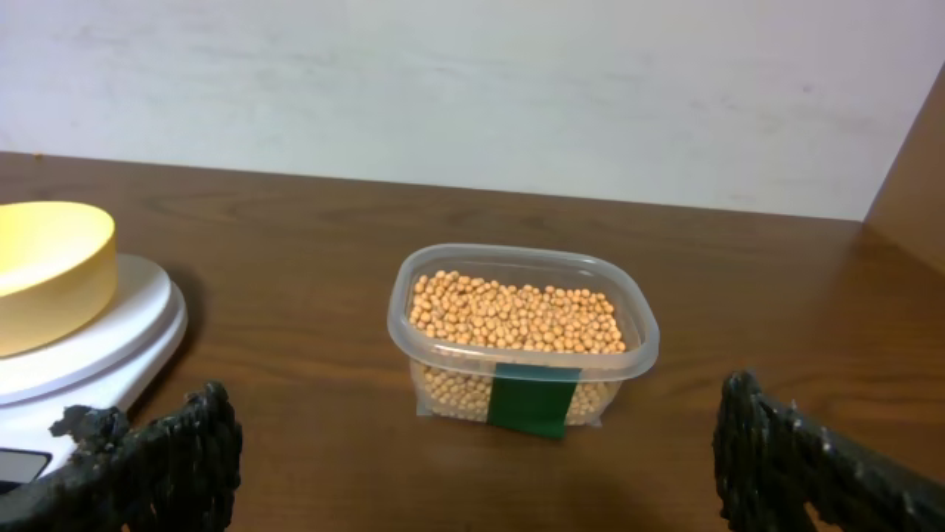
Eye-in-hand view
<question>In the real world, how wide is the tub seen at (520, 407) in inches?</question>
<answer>About 5.9 inches</answer>
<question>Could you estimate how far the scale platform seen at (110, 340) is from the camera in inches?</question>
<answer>About 10.9 inches</answer>
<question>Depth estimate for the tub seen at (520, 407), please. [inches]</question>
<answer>About 11.0 inches</answer>
